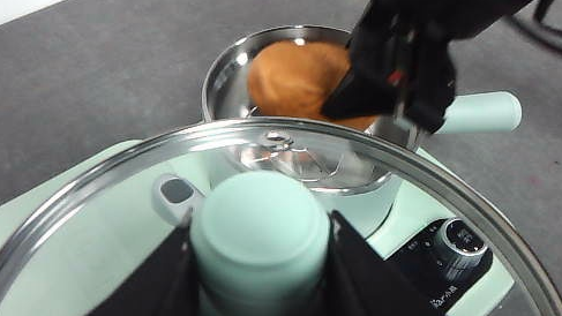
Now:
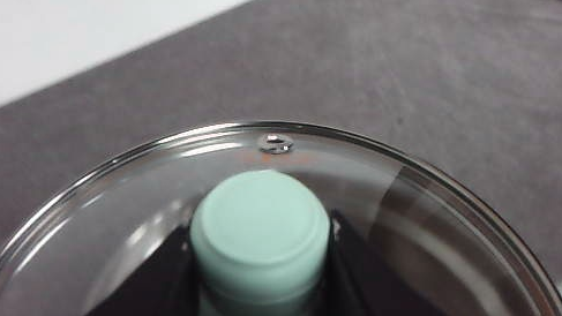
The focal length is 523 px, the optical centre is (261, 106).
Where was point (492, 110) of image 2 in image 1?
hidden
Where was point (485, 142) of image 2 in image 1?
hidden
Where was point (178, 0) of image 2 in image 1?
out of view
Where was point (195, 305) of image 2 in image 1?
on the gripper
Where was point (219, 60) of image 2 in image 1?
out of view
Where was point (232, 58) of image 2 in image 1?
out of view
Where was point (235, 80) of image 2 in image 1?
out of view
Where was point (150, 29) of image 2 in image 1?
out of view
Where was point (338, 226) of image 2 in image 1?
on the gripper
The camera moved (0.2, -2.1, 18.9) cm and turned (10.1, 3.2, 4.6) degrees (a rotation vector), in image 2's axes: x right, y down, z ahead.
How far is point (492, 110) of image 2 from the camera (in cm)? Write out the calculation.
Same point in image 1: hidden, so can't triangulate
Estimated depth ≈ 51.3 cm
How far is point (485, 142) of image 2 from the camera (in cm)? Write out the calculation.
Same point in image 1: hidden, so can't triangulate
Estimated depth ≈ 47.5 cm
